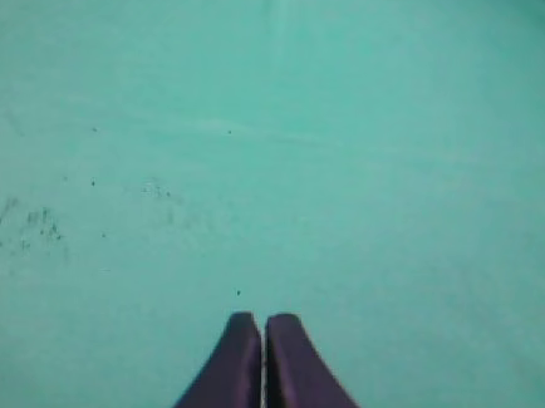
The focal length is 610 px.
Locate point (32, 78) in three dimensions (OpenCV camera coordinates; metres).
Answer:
(-0.172, -0.090, 0.436)

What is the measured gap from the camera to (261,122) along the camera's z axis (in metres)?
0.407

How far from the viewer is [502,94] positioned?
0.446 m

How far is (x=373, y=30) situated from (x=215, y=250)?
0.284 metres

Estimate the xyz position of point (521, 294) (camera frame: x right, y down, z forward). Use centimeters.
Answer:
(12.1, 4.4, 30.6)

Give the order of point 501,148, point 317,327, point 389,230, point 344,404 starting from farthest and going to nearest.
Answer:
point 501,148 > point 389,230 > point 317,327 > point 344,404

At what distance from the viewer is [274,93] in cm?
43.6

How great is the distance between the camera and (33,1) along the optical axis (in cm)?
53.1

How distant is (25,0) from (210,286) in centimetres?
36.9

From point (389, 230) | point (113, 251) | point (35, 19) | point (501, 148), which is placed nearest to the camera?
point (113, 251)

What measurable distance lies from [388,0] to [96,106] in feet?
0.973

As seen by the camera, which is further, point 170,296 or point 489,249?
point 489,249

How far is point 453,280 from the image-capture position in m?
0.310

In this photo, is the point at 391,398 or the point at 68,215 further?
the point at 68,215

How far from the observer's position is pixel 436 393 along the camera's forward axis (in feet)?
0.864

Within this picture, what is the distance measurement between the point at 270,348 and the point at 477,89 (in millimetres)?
396

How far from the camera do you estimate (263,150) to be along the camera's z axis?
1.261 ft

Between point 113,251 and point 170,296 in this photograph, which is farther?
point 113,251

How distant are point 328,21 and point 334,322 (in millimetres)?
317

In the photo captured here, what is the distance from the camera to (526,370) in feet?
0.897

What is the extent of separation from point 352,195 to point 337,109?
0.090 meters

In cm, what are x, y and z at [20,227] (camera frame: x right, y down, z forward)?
(-13.2, 1.2, 32.4)

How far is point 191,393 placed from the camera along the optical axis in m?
0.087
